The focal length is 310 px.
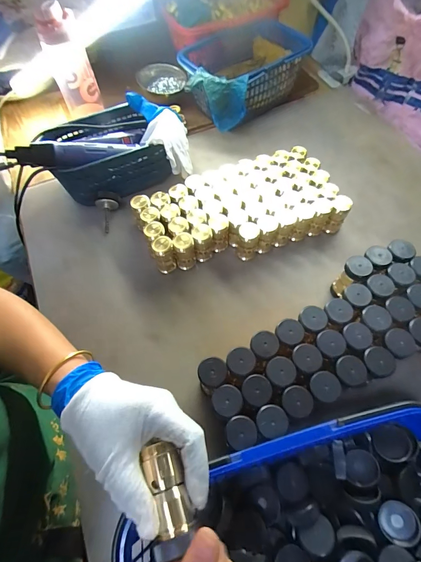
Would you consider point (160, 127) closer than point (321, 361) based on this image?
No

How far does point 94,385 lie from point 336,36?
1097 millimetres

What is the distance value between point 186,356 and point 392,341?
0.26m

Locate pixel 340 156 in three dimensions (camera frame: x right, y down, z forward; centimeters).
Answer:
(26.1, -25.1, 62.2)

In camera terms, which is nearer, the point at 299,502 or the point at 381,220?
the point at 299,502

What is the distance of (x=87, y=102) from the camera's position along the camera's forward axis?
2.126ft

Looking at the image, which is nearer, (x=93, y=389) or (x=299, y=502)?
(x=93, y=389)

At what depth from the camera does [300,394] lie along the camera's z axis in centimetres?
34.1

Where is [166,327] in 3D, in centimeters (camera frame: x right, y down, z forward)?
(-6.5, 6.8, 45.4)

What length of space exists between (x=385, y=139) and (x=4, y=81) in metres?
0.82

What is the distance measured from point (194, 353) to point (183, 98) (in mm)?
561

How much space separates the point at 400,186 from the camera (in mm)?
574

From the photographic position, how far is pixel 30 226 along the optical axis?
56.2cm

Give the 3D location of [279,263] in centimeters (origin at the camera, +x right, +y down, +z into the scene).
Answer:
(11.4, -2.9, 51.0)

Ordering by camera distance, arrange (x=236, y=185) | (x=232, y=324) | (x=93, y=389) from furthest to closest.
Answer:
1. (x=236, y=185)
2. (x=232, y=324)
3. (x=93, y=389)

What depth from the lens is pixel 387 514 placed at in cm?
30.0

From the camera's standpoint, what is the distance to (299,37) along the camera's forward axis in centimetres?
64.7

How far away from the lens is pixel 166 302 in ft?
1.55

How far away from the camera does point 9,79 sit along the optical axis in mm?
671

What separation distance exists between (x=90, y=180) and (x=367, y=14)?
0.71m

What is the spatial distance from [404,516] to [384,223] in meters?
0.42

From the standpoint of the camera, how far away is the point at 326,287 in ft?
1.58

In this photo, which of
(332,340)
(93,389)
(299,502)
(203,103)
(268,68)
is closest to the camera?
(93,389)
